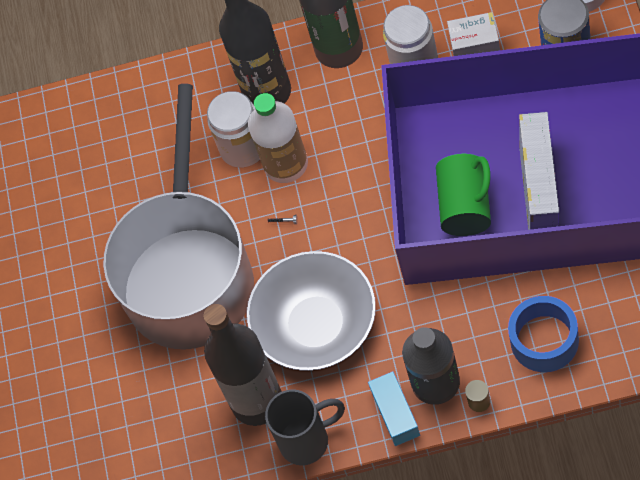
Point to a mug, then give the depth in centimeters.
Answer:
(463, 194), 288.9 centimeters

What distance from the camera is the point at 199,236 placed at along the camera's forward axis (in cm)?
300.6

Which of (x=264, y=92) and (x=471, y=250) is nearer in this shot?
(x=471, y=250)

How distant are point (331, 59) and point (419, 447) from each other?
0.636 meters

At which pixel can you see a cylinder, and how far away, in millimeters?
(477, 395), 2787 millimeters

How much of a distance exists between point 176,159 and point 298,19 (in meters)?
0.362

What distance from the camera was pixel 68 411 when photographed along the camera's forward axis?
2.916 m

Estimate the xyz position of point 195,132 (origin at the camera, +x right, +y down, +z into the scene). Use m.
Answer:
(-0.190, -0.164, 3.091)

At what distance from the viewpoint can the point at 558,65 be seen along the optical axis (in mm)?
2967

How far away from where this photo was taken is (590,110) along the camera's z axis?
9.845 feet

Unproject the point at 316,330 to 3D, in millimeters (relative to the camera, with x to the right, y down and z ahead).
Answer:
(-5, 130, 2909)

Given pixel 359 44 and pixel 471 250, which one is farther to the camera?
pixel 359 44

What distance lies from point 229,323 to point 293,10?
167.9 centimetres

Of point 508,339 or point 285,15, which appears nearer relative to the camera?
point 508,339

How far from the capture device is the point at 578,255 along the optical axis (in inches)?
112.80

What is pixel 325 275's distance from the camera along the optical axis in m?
2.930

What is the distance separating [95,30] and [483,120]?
1453 mm

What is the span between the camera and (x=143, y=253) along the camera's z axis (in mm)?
3008

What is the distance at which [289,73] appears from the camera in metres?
3.113
